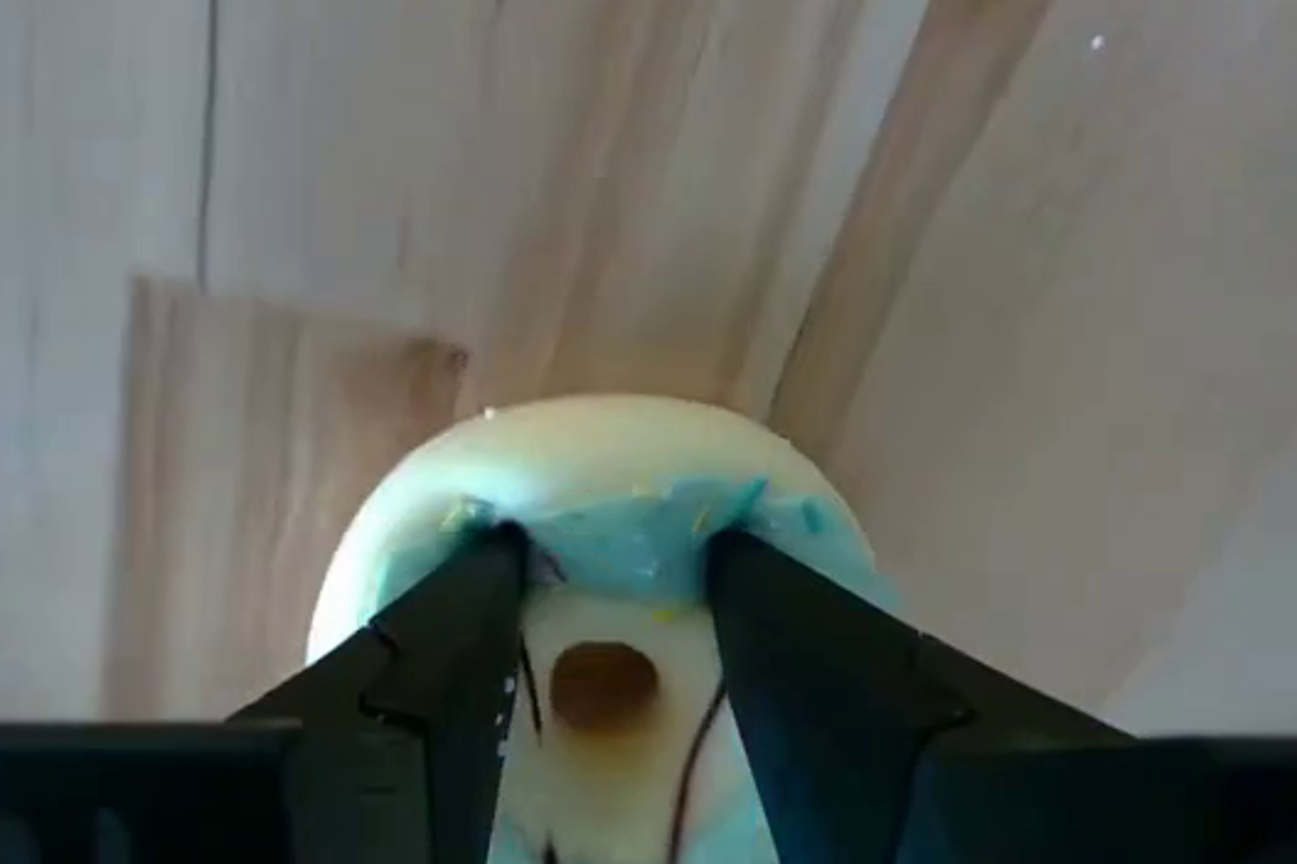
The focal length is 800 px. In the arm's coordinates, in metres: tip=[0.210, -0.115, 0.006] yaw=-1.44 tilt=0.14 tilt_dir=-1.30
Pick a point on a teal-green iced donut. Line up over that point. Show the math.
Teal-green iced donut: pixel (604, 476)
Where the gripper would land: (633, 570)
Gap right in the picture ≈ -0.006 m
Gap up in the picture ≈ 0.018 m
Picture right, in the arm's axes = (cos(yaw), sin(yaw)) = (cos(-1.44), sin(-1.44)) = (0.130, -0.991)
Picture up, in the arm's axes = (-sin(yaw), cos(yaw)) = (0.991, 0.130)
Move = gap right * picture right + gap up * picture up = -0.006 * (0.130, -0.991) + 0.018 * (0.991, 0.130) = (0.017, 0.008) m
New position = tip + move = (0.210, -0.115) + (0.017, 0.008) = (0.227, -0.107) m
Length of the move = sqrt(0.017^2 + 0.008^2) = 0.019 m
Lined up before the move (within 0.02 m)? 0.019 < 0.02, so yes
